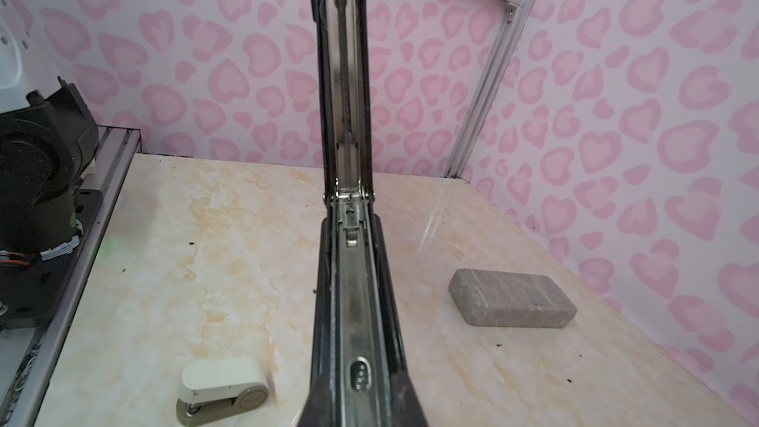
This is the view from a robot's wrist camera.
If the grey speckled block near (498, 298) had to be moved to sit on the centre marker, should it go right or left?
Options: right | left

left

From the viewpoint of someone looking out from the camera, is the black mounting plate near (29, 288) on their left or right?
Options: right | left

left

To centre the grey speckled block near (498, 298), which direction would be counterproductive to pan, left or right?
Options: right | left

left

